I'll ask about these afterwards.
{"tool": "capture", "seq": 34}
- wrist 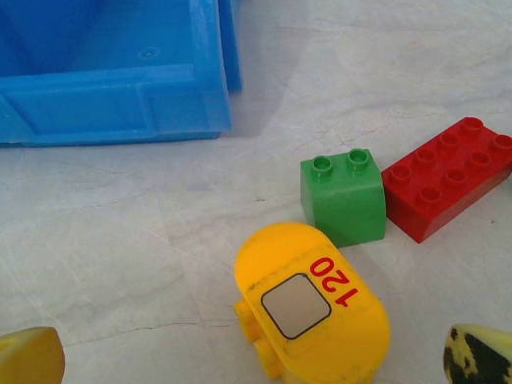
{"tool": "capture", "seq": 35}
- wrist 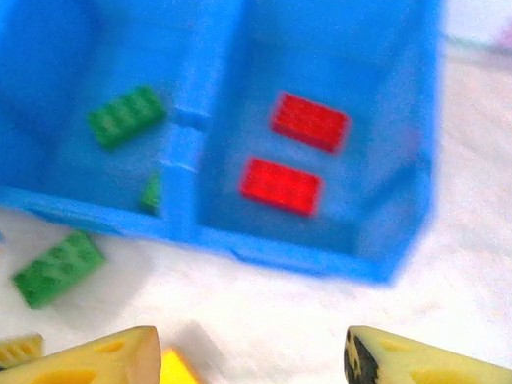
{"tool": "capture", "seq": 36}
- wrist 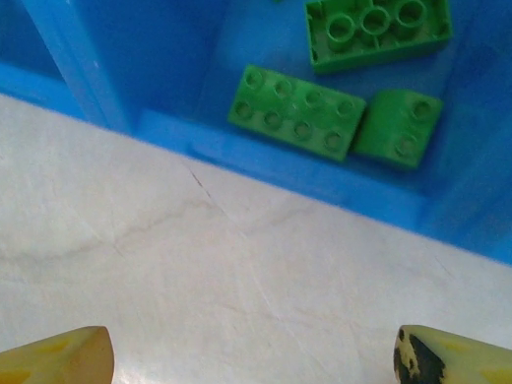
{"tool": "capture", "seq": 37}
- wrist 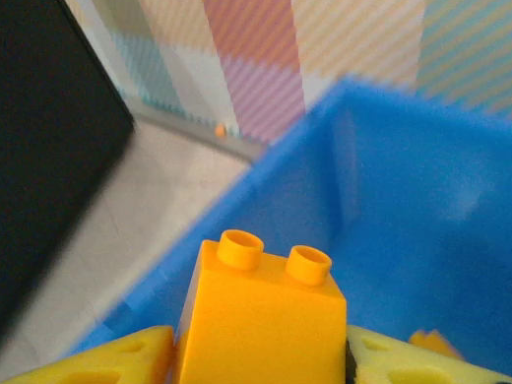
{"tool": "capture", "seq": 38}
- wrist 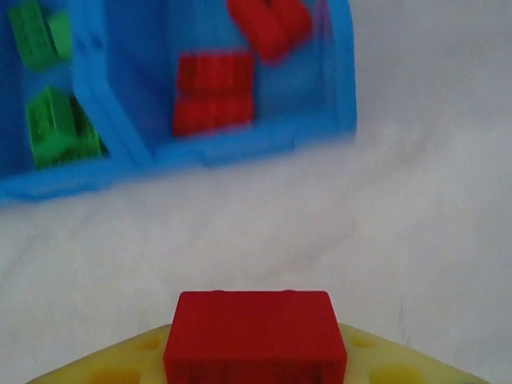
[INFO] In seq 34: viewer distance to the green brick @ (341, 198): 16.4 centimeters.
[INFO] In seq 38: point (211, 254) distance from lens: 30.9 centimeters.
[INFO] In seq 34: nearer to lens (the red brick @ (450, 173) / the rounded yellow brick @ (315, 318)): The rounded yellow brick.
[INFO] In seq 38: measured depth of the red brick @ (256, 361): 6.7 centimeters.
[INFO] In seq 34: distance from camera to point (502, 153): 17.7 centimeters.
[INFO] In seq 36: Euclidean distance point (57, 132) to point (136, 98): 11.7 centimeters.
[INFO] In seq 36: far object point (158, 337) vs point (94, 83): Point (158, 337).
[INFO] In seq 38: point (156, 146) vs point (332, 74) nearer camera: Point (332, 74).
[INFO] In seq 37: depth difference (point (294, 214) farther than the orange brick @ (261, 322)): 14.0 centimeters.
